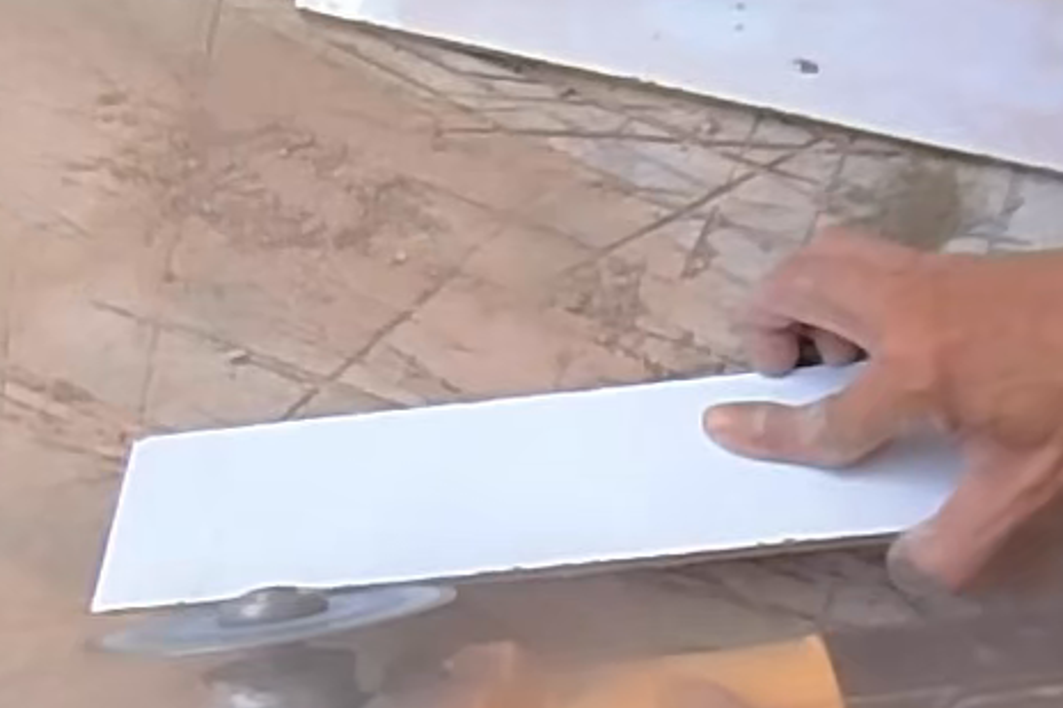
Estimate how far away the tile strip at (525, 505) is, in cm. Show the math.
Edge pixels: (109, 527), (947, 439)
Actual size ≈ 26.8 cm
Apparent size = √((947 - 109)² + (527 - 439)²) = 843 px
Focal length ≈ 1310 px
Distance from the camera = focal length × actual size / apparent size = 1310 × 26.8 / 843 = 41.6 cm
